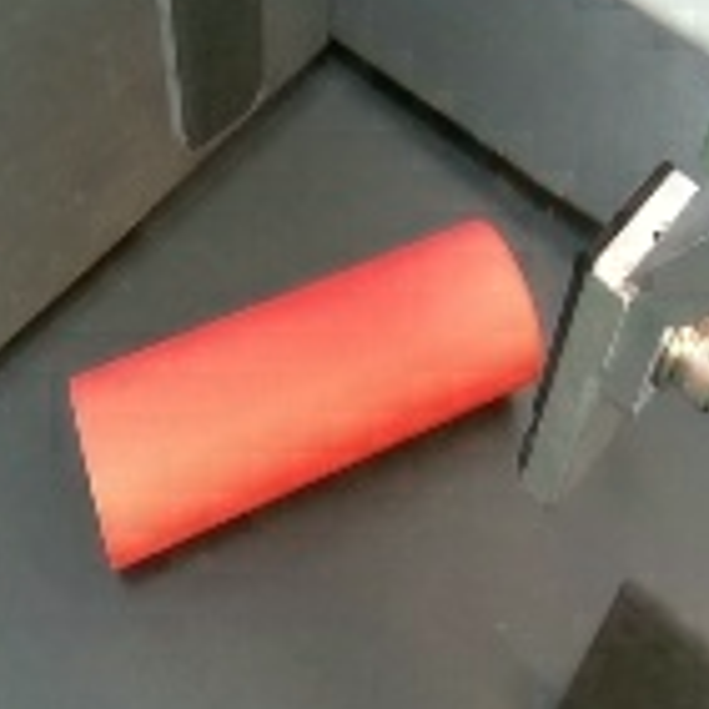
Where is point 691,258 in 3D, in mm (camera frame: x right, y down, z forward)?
(44, -9, 105)

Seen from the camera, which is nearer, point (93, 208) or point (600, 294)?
point (600, 294)

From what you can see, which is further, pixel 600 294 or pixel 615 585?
pixel 615 585

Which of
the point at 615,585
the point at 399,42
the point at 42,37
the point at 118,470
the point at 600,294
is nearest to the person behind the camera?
the point at 600,294

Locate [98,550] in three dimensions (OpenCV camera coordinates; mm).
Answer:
(-84, 48, 252)

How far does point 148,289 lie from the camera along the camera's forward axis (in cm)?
30.7

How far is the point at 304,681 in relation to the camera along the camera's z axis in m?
0.236

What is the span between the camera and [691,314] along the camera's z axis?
4.20 inches

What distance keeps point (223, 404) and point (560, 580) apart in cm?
11.8

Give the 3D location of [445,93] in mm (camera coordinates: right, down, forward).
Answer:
(40, -86, 355)

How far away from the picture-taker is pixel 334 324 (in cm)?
25.6

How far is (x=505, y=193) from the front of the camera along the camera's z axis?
1.133 ft

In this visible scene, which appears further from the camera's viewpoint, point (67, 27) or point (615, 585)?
point (67, 27)

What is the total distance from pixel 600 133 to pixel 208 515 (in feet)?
0.653

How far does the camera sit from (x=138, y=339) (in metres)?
0.295

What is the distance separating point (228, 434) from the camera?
238 mm

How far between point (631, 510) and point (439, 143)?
15.1cm

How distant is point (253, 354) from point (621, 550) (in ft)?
0.432

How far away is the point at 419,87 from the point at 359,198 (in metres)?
0.053

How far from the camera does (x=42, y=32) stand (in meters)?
0.290

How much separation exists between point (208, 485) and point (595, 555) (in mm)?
129

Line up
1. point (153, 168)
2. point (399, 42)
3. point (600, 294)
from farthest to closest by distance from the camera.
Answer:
point (399, 42)
point (153, 168)
point (600, 294)

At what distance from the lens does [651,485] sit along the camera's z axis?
0.913 ft
